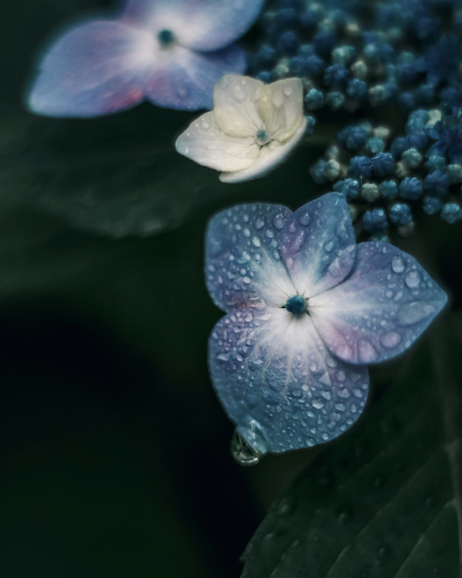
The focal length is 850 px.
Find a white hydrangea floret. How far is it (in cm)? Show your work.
Location: (246, 128)
Opposite edges: (192, 159), (302, 95)
Size in the image = sqrt((302 - 192)**2 + (159 - 95)**2) = 127 px
Real size ~ 2.1 cm
Depth = focal length * real size / size in the image = 850 * 2.1 / 127 = 14.1 cm
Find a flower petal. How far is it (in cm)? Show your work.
Location: (282, 380)
Opposite edges: (214, 329), (347, 428)
Size in the image = sqrt((347 - 214)**2 + (428 - 329)**2) = 166 px
Real size ~ 2.5 cm
Depth = focal length * real size / size in the image = 850 * 2.5 / 166 = 12.8 cm
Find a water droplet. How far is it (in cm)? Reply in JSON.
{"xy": [414, 313], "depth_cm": 12.2}
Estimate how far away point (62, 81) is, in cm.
16.0
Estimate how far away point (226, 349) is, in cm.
13.1
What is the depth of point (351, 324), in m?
0.126
